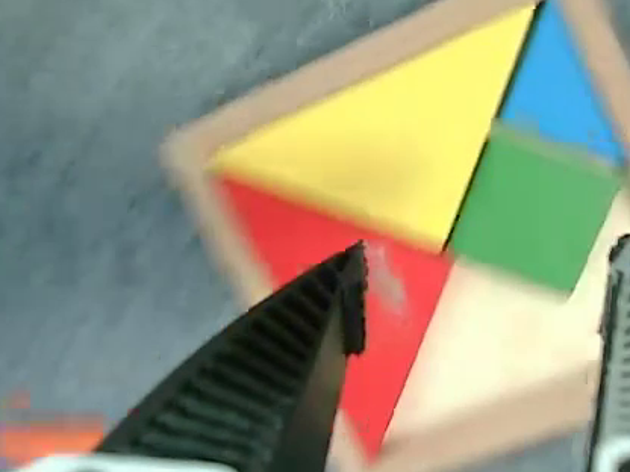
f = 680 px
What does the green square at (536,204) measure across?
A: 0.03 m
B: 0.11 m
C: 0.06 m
A: 0.03 m
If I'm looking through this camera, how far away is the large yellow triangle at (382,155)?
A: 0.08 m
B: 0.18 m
B: 0.18 m
